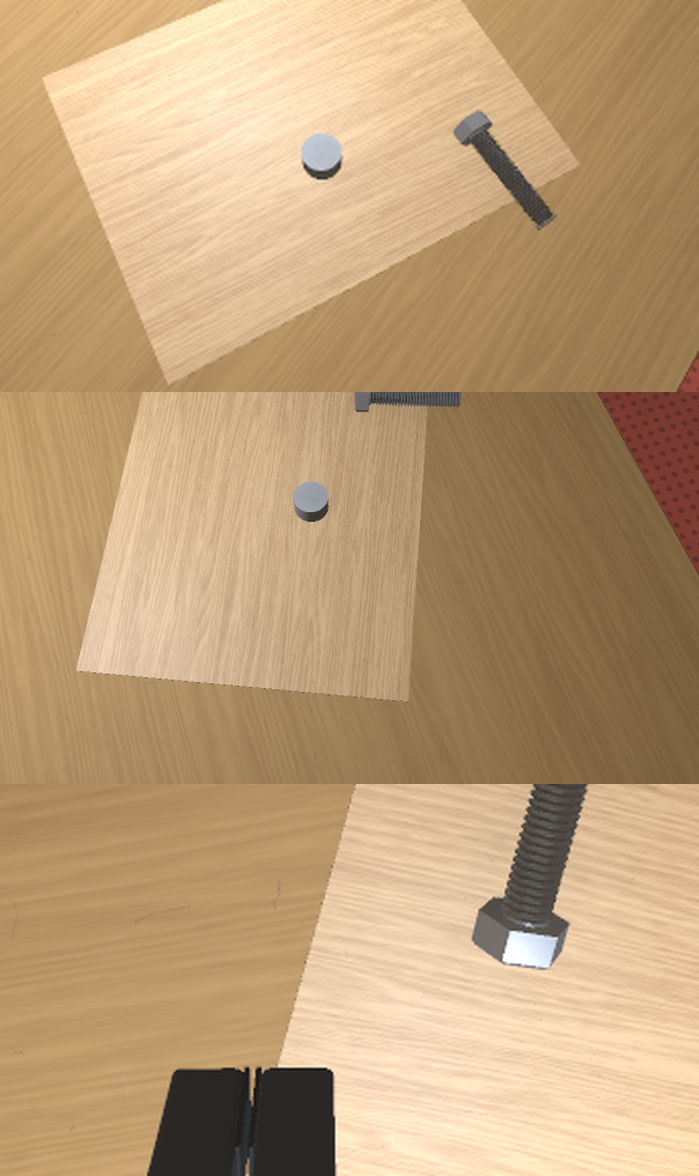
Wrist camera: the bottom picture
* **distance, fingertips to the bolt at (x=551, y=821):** 22.9 centimetres
